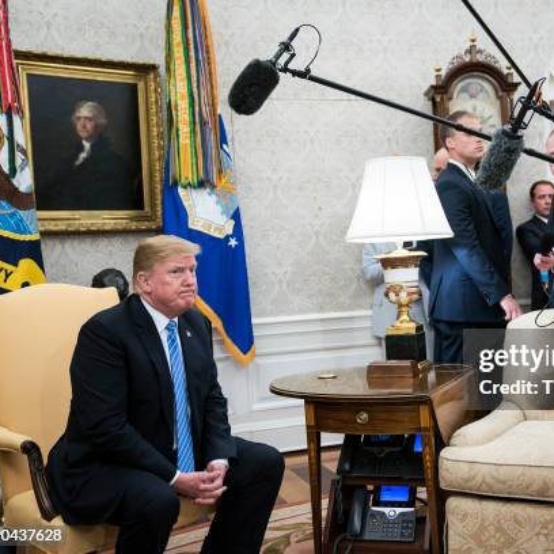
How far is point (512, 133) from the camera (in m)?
1.754
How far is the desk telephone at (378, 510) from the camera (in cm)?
281.1
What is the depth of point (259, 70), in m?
1.983
